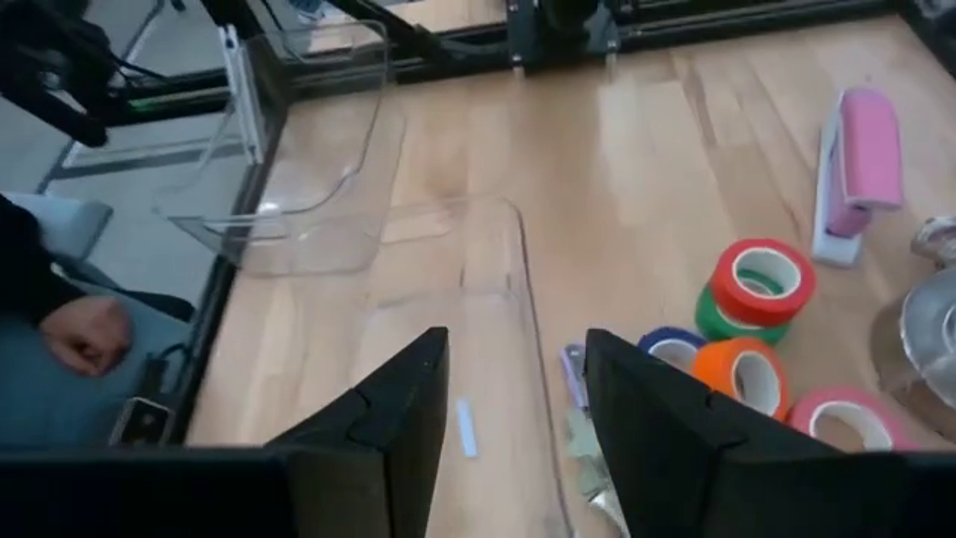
depth of the plain pink roll seen at (847, 404): 30.7 centimeters.
depth of the red roll seen at (765, 256): 34.5 centimeters.
depth of the pink stapler: 35.1 centimeters.
